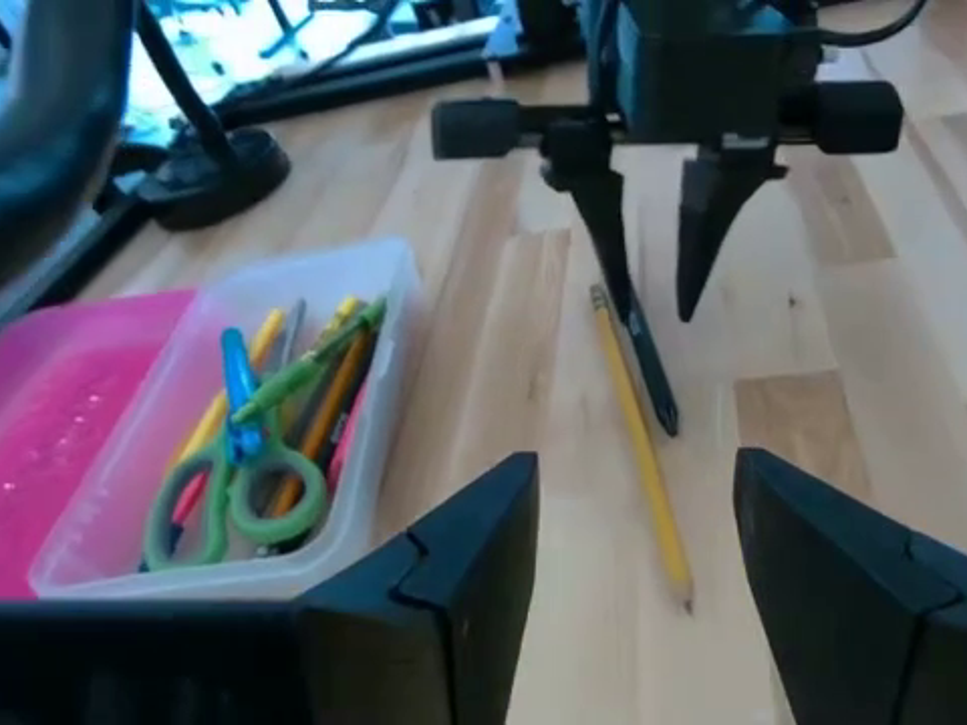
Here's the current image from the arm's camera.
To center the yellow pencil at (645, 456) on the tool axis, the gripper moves 1.7 cm to the right and 7.5 cm down.
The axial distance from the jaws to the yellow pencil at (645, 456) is 15.4 cm.
